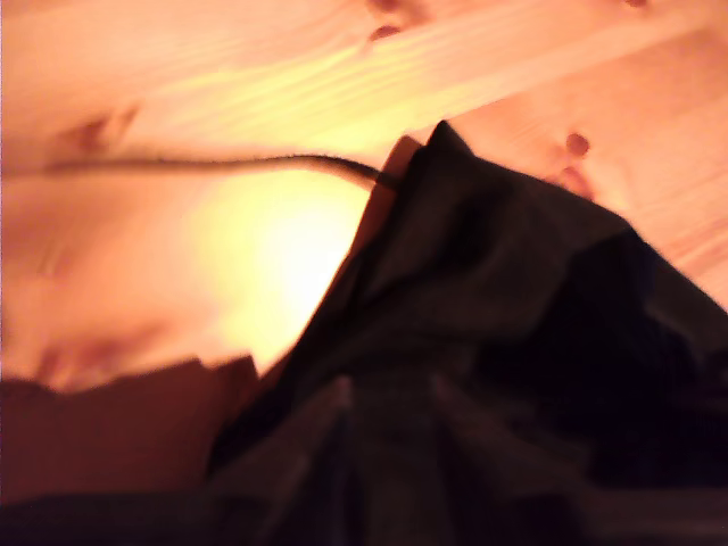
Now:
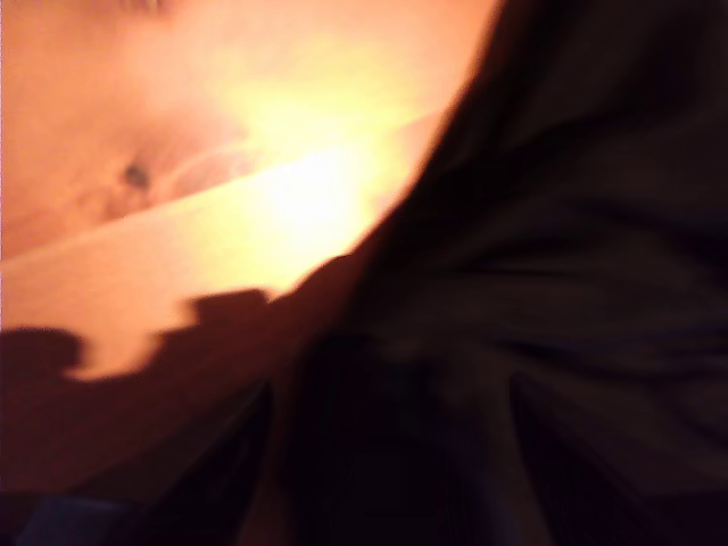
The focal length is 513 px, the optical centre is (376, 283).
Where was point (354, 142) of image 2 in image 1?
[213, 331]
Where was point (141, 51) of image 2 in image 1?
[57, 300]
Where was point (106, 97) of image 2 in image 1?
[34, 332]
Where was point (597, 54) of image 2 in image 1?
[417, 235]
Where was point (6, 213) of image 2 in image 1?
out of view
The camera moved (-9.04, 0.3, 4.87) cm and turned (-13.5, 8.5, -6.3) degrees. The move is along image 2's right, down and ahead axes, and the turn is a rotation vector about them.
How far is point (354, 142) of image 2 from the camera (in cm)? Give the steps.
Match in image 1: (213, 331)
Lens distortion: small
With the camera's turn undone = (213, 331) rotated by (13.5, -8.5, 6.3) degrees = (124, 185)
Shift in x = 124 - 354 = -230 px
Pixels from centre = 124 - 376 = -252 px
Depth = (focal length * move right - pixels from centre * move ahead) / shift = (513 * (-9.04) - (-252) * 4.87) / (-230) = (-4637.52 - (-1227.24)) / (-230) = -3410.28 / (-230) = 14.8 cm
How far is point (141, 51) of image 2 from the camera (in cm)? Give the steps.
Match in image 1: (57, 300)
Lens distortion: small
With the camera's turn undone = (57, 300) rotated by (13.5, -8.5, 6.3) degrees = (-65, 127)
Shift in x = -65 - 141 = -206 px
Pixels from centre = -65 - 376 = -441 px
Depth = (focal length * move right - pixels from centre * move ahead) / shift = (513 * (-9.04) - (-441) * 4.87) / (-206) = (-4637.52 - (-2147.67)) / (-206) = -2489.85 / (-206) = 12.1 cm
